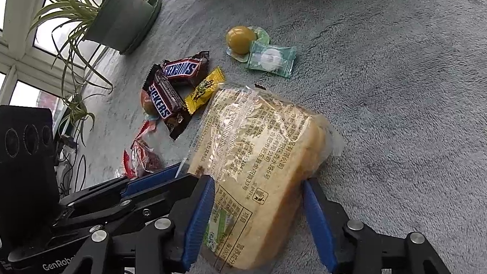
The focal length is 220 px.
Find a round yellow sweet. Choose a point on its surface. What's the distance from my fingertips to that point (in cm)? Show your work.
Where the fingertips would meet: at (257, 187), depth ~ 12.9 cm
Round yellow sweet: at (239, 37), depth ~ 18.4 cm
Ahead = object depth - fingertip depth = 18.4 - 12.9 = 5.5 cm
Right of the fingertips ~ -1.5 cm
Down from the fingertips ~ -11.5 cm
Straight-line distance = sqrt(ahead**2 + right**2 + down**2) = sqrt(5.5**2 + (-1.5)**2 + (-11.5)**2) = 12.8 cm
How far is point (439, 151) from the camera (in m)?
0.091
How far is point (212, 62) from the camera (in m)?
0.218
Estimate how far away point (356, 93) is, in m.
0.129
